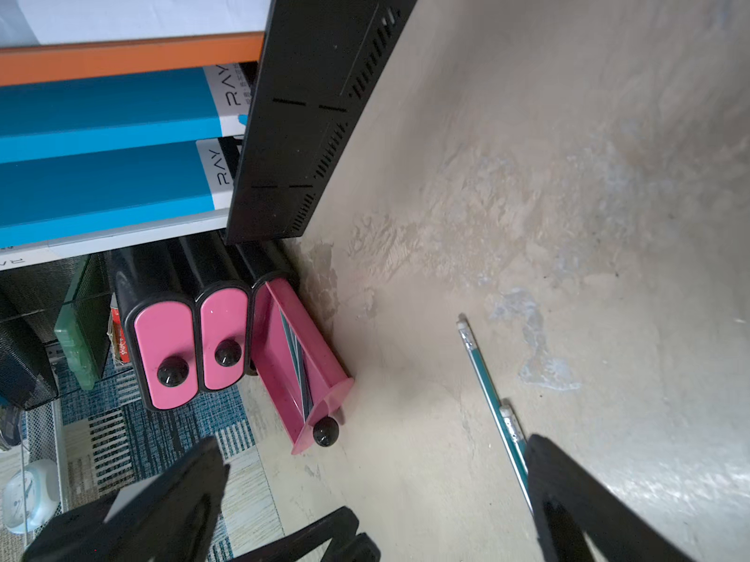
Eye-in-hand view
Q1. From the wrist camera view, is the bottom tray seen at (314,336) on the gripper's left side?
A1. yes

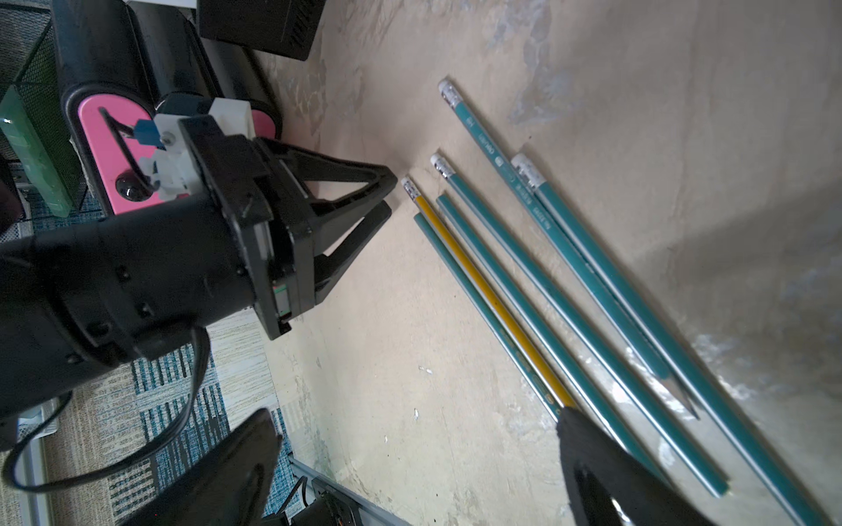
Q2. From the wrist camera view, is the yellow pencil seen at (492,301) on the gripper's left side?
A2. no

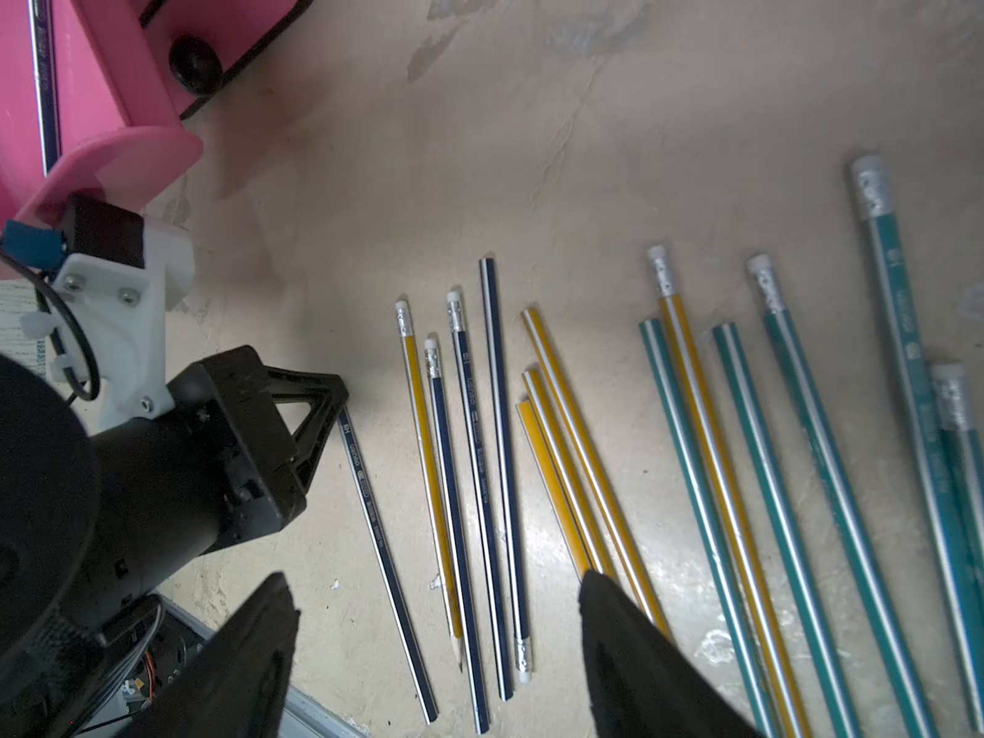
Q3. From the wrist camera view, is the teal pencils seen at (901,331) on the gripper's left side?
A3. no

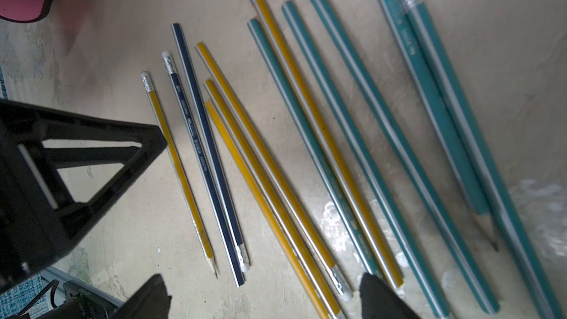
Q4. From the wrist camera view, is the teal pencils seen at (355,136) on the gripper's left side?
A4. no

